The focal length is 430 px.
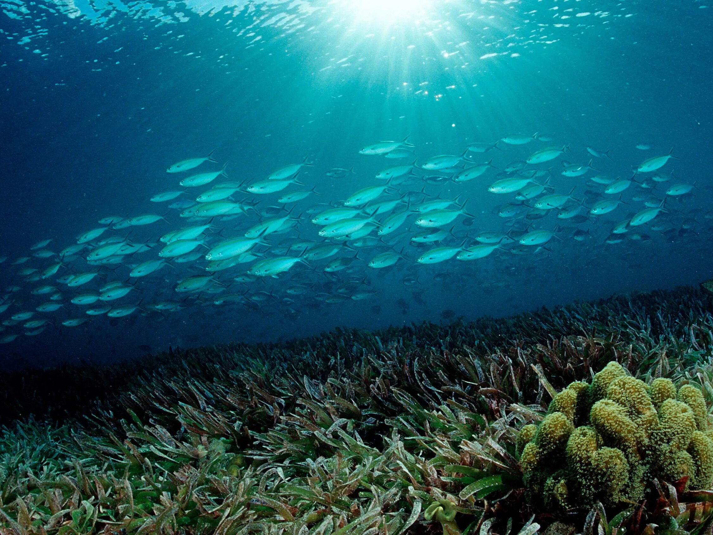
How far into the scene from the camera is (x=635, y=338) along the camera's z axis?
13.0 feet

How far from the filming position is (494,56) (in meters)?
27.5

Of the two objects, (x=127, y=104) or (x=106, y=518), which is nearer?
(x=106, y=518)

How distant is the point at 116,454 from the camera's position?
11.6 ft

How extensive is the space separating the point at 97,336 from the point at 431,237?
47.9m

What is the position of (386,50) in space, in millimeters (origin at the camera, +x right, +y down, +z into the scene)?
(1928, -13117, 25987)

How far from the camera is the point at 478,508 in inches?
73.7

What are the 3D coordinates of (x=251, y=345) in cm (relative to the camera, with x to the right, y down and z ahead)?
(-218, 164, 937)

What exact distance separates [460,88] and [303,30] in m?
14.8

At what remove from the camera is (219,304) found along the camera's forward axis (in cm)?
1542

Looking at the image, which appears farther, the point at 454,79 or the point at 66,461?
the point at 454,79

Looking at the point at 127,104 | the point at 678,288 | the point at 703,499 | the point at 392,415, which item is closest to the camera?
the point at 703,499

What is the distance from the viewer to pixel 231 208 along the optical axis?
9.38 meters

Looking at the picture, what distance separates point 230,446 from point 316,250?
794 cm

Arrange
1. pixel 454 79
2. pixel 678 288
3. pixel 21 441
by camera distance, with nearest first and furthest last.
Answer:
pixel 21 441 < pixel 678 288 < pixel 454 79

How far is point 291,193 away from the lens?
9.88 m

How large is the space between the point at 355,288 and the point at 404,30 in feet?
56.2

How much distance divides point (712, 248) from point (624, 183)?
140ft

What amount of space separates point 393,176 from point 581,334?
6810mm

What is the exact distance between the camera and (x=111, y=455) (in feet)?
11.6

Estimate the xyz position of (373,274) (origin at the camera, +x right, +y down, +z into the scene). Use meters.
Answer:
(2.75, 1.09, 63.68)

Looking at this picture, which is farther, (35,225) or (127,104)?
(35,225)

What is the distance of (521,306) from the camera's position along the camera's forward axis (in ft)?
139
